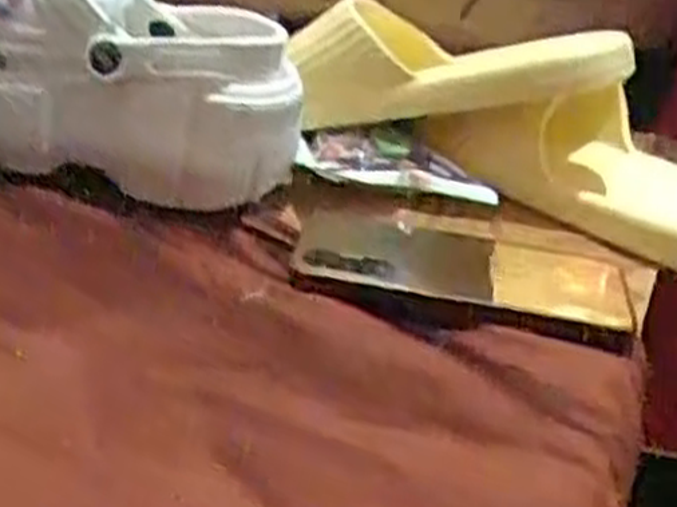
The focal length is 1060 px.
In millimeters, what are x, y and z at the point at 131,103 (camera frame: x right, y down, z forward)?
(-105, -76, 534)

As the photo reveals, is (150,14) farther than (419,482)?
Yes

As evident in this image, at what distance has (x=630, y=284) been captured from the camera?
0.543 metres

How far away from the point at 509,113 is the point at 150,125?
19.4 centimetres

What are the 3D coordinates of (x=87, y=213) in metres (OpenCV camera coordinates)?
(-0.129, -0.021, 0.541)

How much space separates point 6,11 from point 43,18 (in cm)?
2.0

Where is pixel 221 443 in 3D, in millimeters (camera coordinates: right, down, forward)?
(-45, 73, 407)

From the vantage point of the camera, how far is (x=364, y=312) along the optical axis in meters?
0.484

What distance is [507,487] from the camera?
397mm

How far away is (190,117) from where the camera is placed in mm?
529

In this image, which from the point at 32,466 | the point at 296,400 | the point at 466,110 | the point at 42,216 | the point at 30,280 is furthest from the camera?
the point at 466,110

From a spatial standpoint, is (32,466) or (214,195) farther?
(214,195)

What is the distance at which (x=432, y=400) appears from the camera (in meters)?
0.435

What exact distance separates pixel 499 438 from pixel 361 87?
0.822ft

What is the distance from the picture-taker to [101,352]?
442 millimetres

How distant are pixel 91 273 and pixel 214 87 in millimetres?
109

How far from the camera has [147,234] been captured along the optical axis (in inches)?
20.98

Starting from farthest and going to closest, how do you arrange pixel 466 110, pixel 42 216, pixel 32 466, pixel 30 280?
pixel 466 110 > pixel 42 216 > pixel 30 280 > pixel 32 466

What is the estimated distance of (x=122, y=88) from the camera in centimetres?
53.1

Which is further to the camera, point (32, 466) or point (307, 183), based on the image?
point (307, 183)

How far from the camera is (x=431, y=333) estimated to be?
47.9cm

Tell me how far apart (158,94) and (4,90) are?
83 millimetres

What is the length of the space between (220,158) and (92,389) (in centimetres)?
15.8
